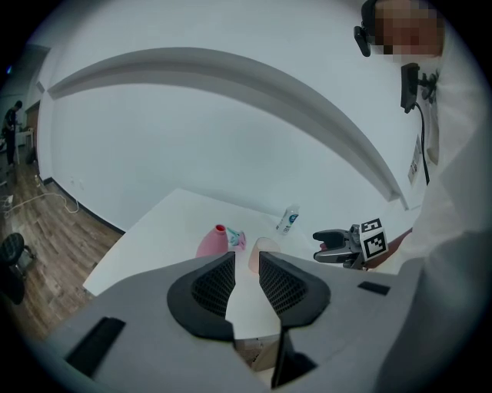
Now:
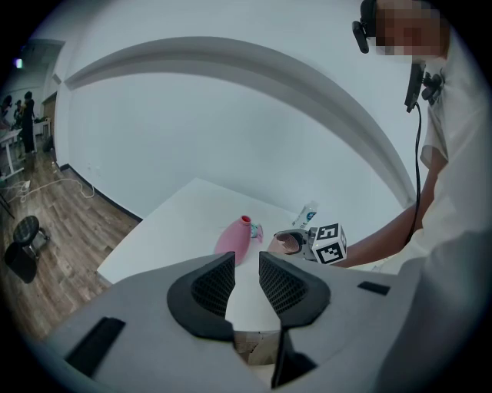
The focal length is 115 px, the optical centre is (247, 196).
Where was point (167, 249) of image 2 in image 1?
[148, 261]
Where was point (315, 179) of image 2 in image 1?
[296, 182]
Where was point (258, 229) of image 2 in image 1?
[240, 237]
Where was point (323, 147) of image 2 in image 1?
[301, 151]
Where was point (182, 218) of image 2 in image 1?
[163, 229]
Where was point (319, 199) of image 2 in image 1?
[301, 202]
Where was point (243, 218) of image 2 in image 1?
[217, 227]
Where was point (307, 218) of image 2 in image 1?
[289, 221]
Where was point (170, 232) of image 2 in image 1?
[151, 245]
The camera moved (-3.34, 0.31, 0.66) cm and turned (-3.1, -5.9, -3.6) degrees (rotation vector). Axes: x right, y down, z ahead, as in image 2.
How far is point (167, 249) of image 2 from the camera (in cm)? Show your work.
Same point in image 1: (148, 261)
Lens distortion: too large to triangulate
Depth ≈ 25.0 cm
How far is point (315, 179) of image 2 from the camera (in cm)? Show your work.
Same point in image 1: (296, 182)
Lens distortion: too large to triangulate
Depth ≈ 66.5 cm
